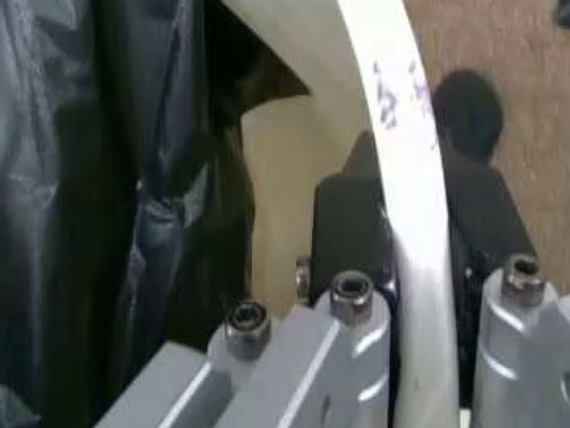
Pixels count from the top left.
Pick the farther one: the spot at pixel [452, 7] or the spot at pixel [556, 181].
Answer: The spot at pixel [452, 7].
i need the depth for the spot at pixel [494, 124]
I need it in cm.
Answer: Around 36.6 centimetres.
depth from camera for the spot at pixel [534, 133]
I need it in cm.
Answer: Around 35.2 centimetres.
Next, the distance between the spot at pixel [534, 205] and the spot at pixel [452, 7]. I need it in cm.
Answer: Around 13.7 centimetres.
I'd like the distance from the camera to the spot at pixel [534, 205]. I need it in cm.
Answer: Around 34.6 centimetres.
